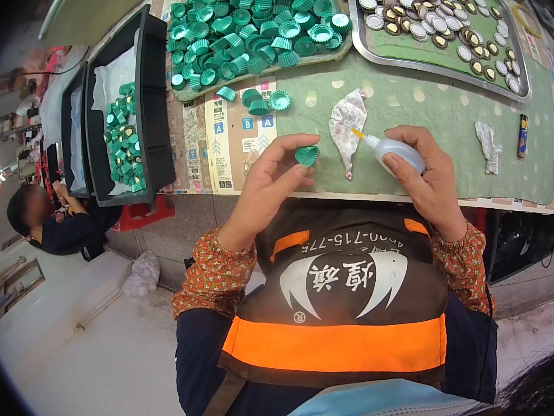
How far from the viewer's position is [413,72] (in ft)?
0.72

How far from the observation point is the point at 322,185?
1.078 ft

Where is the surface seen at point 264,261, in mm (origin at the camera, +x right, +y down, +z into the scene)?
(-31, 126, 499)

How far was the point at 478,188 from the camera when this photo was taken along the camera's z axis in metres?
0.23

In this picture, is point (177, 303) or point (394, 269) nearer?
point (394, 269)

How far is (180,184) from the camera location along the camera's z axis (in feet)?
1.41

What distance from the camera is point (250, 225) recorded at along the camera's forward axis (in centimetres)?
26.3

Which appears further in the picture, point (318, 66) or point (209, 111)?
point (209, 111)

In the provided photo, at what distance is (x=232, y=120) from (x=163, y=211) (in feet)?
4.43

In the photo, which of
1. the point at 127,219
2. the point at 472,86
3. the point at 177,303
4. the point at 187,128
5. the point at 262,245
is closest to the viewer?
the point at 472,86

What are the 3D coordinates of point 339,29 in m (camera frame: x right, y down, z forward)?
(0.084, -0.255, 0.216)

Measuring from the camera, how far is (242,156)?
0.36 m

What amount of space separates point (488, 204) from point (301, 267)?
1.130 ft

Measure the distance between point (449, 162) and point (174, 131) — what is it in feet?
1.56

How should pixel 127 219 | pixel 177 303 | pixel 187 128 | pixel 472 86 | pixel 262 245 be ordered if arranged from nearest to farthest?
pixel 472 86, pixel 177 303, pixel 187 128, pixel 262 245, pixel 127 219

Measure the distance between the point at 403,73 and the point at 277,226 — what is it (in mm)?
381

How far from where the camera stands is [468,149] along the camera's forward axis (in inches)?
8.77

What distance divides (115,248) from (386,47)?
3.02 metres

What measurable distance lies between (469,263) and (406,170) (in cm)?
16.3

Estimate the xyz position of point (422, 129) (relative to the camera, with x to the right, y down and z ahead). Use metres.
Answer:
(0.156, -0.086, 0.181)

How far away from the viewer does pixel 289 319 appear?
9.02 inches

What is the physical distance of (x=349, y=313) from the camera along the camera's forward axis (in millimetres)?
214

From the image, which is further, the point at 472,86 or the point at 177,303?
the point at 177,303
